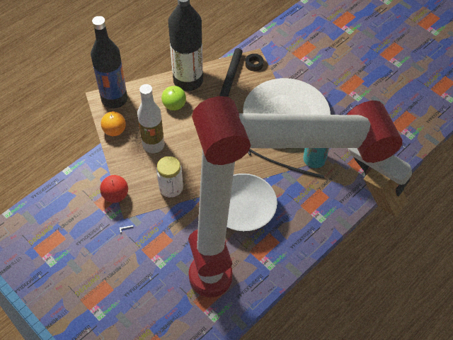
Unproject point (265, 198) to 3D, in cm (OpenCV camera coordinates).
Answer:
(9.9, 7.4, 170.4)

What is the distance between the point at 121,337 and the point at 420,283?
1.35 meters

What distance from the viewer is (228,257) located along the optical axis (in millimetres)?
1447

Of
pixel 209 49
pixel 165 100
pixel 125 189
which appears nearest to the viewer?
pixel 125 189

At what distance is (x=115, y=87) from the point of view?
1.81 metres

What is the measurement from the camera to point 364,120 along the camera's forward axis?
1197 mm

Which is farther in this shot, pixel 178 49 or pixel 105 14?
pixel 105 14

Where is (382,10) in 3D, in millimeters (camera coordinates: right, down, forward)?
(496, -507, 2108)

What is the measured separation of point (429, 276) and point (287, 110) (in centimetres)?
101.5

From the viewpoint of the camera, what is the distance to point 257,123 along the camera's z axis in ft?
3.64

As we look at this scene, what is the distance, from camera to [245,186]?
1.72 meters

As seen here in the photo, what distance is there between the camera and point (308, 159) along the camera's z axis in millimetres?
1747

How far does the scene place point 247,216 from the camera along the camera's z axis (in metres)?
1.69

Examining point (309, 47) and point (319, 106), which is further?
point (309, 47)

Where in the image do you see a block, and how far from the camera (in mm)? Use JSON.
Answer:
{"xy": [385, 193], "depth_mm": 1432}

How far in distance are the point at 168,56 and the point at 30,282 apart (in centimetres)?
169.9

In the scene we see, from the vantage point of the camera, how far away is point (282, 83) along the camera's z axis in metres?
1.92

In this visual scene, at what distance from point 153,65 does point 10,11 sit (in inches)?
31.16

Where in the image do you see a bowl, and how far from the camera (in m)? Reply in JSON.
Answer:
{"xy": [250, 202], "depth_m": 1.709}
